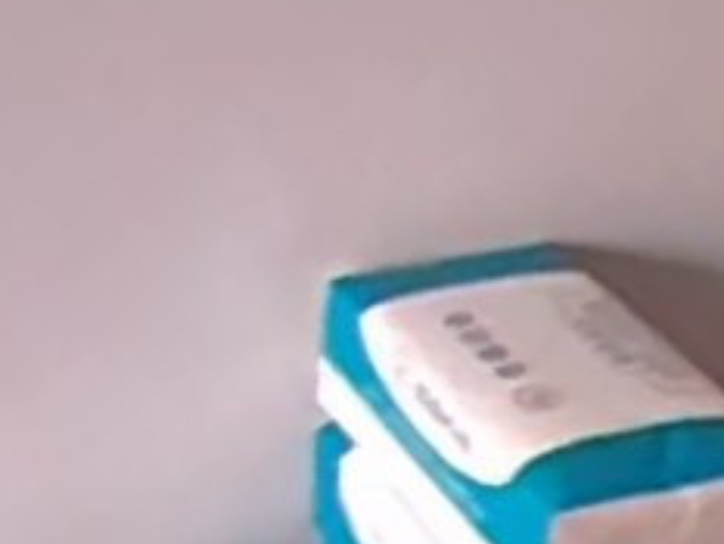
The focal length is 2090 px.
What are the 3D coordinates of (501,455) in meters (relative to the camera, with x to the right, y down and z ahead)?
(0.043, 0.057, 0.649)

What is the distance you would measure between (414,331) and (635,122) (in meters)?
0.325

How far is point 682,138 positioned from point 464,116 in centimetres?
14.7

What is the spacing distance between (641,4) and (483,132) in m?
0.090

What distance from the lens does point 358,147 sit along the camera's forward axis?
897 millimetres

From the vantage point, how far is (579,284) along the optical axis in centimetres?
73.2

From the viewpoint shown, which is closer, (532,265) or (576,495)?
(576,495)

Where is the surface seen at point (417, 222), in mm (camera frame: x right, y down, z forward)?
(25, -22, 943)

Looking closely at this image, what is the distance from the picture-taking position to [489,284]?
71.9cm

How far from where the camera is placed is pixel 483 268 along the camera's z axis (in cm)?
73.3

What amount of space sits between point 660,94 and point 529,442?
379 millimetres

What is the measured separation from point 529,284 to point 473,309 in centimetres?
2.7

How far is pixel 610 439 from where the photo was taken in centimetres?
64.5

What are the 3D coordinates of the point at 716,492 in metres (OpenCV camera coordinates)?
(0.109, 0.068, 0.642)

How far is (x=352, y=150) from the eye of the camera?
89.4 cm

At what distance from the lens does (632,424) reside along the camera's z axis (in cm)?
65.2

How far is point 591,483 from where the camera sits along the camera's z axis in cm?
63.0

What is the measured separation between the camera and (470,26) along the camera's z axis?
88.4 centimetres

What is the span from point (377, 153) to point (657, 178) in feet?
0.632
